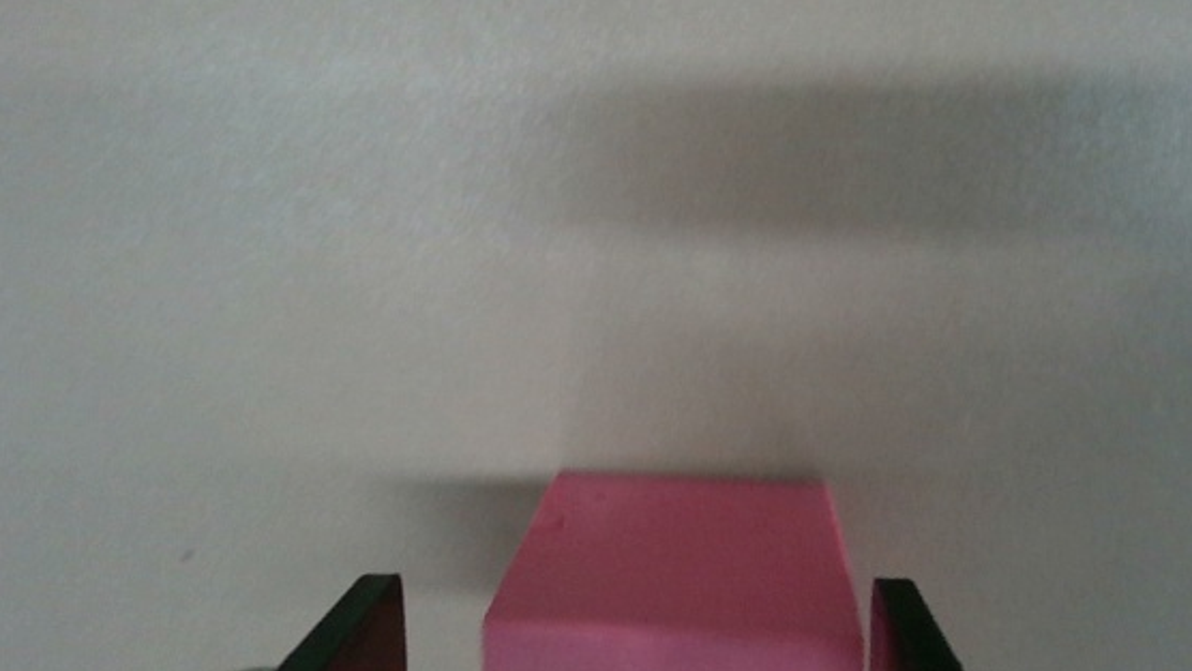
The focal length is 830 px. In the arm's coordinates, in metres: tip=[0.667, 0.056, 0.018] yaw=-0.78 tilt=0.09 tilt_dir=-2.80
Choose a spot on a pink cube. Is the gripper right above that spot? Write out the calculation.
Pink cube: at (674, 637)
Where the gripper would land: (636, 627)
Gap right in the image ≈ 0.009 m
Gap up in the image ≈ 0.019 m
Image right, in the arm's axes = (cos(yaw), sin(yaw)) = (cos(-0.78), sin(-0.78)) = (0.711, -0.703)
Image up, in the arm's axes = (-sin(yaw), cos(yaw)) = (0.703, 0.711)
Move = gap right × image right + gap up × image up = 0.009 × (0.711, -0.703) + 0.019 × (0.703, 0.711) = (0.020, 0.007) m
New position = tip + move = (0.667, 0.056) + (0.020, 0.007) = (0.687, 0.063) m
Length of the move = √(0.020² + 0.007²) = 0.021 m
Lined up (within 0.02 m)? 0.021 ≥ 0.02, so no
